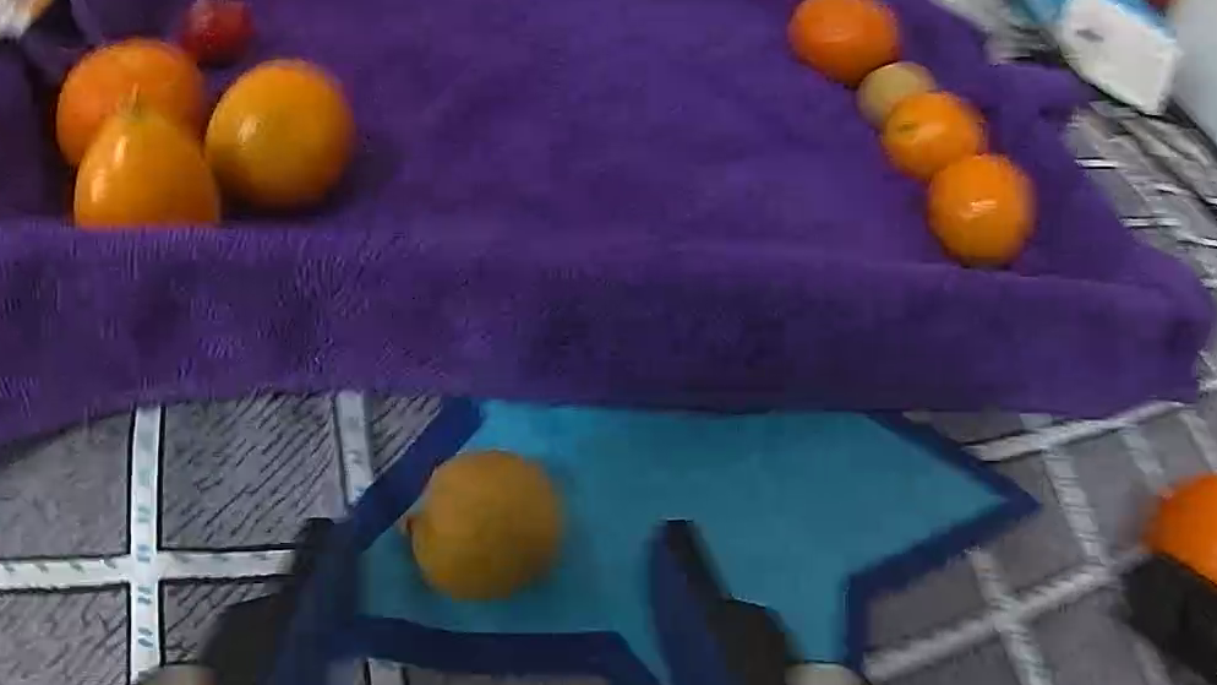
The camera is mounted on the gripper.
Assuming the small tan-brown round fruit @ x=486, y=526 and the small red fruit @ x=214, y=34 were identical in real size, which would cover fewer pixels, the small tan-brown round fruit @ x=486, y=526 or the small red fruit @ x=214, y=34? Answer: the small red fruit
If the picture were mirrored top-to-bottom, would the small tan-brown round fruit @ x=486, y=526 then sit nearer the bottom edge than the small red fruit @ x=214, y=34? Answer: no
Suppose the camera were aimed squarely at the small tan-brown round fruit @ x=486, y=526. Which way, left or right, should it pan to center the orange @ x=282, y=123? Answer: left
To nest the orange @ x=282, y=123 onto the small tan-brown round fruit @ x=486, y=526, which horizontal direction must the orange @ x=282, y=123 move as the camera sees it: left or right? Answer: right
